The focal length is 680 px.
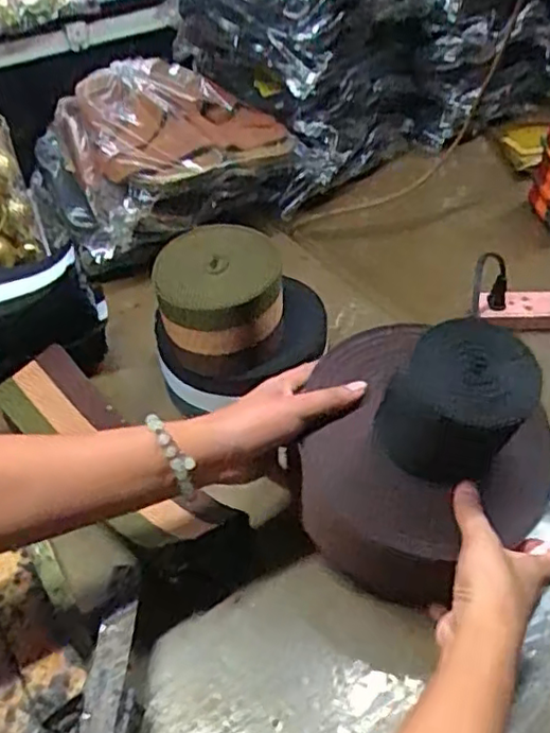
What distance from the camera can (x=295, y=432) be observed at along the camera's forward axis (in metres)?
0.479

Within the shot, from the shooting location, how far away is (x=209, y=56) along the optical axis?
974 millimetres

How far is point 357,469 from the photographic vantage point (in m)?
0.483

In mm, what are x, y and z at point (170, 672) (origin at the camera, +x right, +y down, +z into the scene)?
(-78, 228, 502)

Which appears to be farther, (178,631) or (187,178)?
(187,178)

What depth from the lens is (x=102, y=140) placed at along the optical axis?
0.841 meters

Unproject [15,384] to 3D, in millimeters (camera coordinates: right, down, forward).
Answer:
(-246, 18, 651)

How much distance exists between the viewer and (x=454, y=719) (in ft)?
1.031

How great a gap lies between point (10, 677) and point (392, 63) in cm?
89.0

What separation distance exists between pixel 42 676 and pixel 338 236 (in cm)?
66.0

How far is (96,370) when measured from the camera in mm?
702

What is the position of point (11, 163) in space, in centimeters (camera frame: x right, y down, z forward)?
(-27.9, -21.4, 74.1)

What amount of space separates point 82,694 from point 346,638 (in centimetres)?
19.6

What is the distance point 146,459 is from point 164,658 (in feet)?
0.581

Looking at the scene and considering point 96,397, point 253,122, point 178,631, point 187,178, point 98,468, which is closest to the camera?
point 98,468

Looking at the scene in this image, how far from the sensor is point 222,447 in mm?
463

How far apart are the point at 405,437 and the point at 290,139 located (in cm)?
51.1

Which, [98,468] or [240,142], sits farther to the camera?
[240,142]

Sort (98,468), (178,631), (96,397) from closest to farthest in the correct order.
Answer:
1. (98,468)
2. (178,631)
3. (96,397)

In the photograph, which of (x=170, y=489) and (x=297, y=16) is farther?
(x=297, y=16)

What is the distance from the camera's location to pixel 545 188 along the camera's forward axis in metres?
0.918

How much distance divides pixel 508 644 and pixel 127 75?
0.837m

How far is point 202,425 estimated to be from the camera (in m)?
0.466
